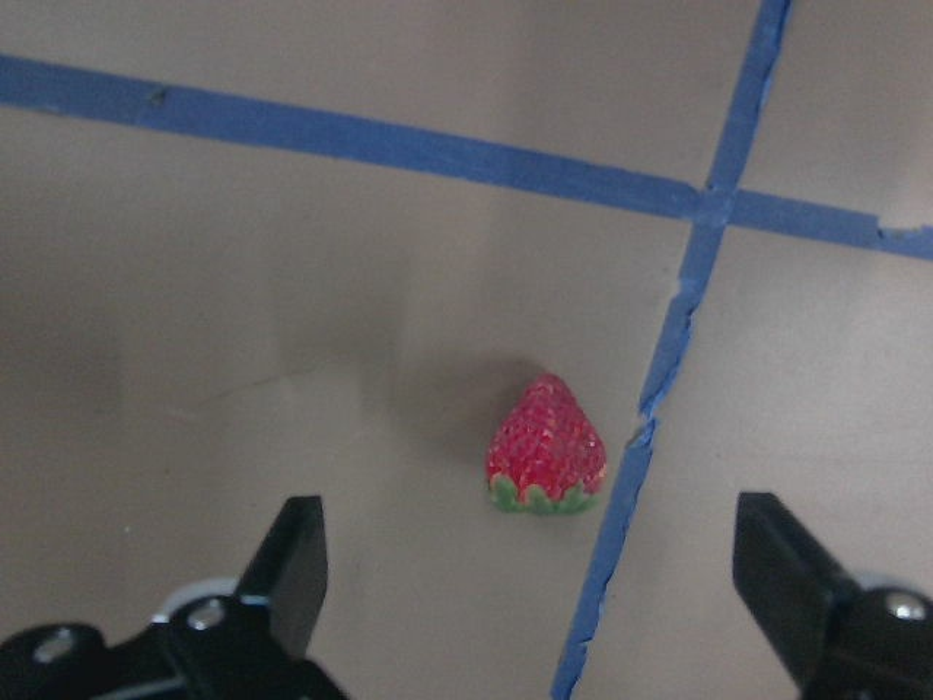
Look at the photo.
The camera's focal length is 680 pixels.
Need depth of the strawberry near column 545, row 460 from the camera. Use centimetres. No need to be exact.
17 cm
In the wrist image, what vertical offset does the strawberry near column 545, row 460 have from the end effector's pointing axis? Use centimetres. No need to be exact.
up 1 cm
